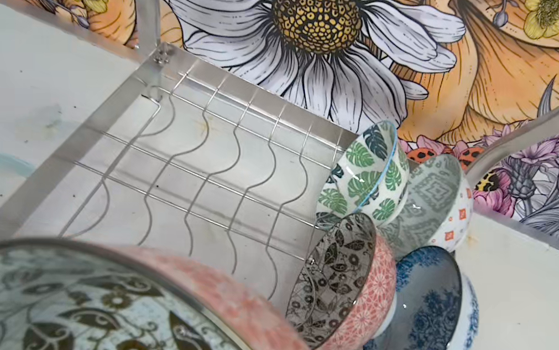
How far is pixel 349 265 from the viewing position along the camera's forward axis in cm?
33.7

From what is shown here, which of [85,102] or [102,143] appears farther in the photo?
[85,102]

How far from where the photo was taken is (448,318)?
0.990 feet

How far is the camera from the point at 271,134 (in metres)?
0.456

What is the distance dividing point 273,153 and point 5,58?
29.9 centimetres

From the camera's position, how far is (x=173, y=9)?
514mm

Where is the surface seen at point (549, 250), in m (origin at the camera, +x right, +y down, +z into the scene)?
(0.418, 0.107, 0.504)

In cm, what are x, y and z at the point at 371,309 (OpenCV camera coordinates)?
(6.4, 8.8, 24.2)

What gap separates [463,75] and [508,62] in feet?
0.167

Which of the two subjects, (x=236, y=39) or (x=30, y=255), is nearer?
(x=30, y=255)

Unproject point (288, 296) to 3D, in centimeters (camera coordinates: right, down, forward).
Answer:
(1.1, 11.5, 36.6)

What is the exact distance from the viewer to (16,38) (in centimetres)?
50.0

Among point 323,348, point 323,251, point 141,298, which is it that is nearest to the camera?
point 141,298

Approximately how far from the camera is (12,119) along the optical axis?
0.428 metres

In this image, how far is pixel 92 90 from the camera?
0.479 meters

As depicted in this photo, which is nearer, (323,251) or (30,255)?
(30,255)

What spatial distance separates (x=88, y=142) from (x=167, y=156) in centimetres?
8.9

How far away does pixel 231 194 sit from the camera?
1.408ft

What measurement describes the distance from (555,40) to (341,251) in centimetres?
32.7

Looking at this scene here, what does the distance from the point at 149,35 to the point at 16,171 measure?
0.175 metres

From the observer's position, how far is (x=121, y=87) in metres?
0.392

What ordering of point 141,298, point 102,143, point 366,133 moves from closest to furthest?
1. point 141,298
2. point 366,133
3. point 102,143

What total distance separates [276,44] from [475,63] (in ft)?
0.806
